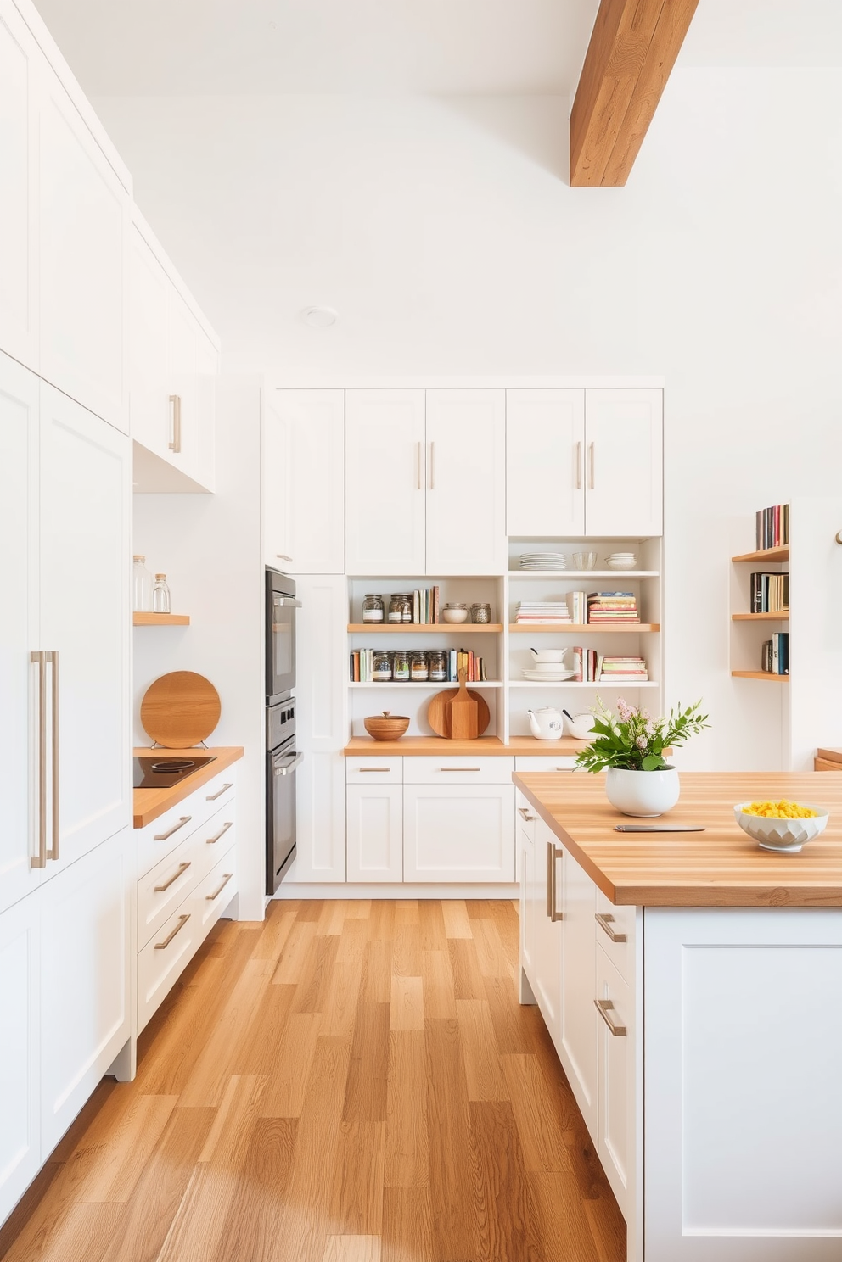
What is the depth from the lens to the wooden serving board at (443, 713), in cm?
443.4
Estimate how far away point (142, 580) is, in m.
3.23
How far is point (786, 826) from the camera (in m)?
1.67
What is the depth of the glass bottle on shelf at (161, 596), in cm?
344.7
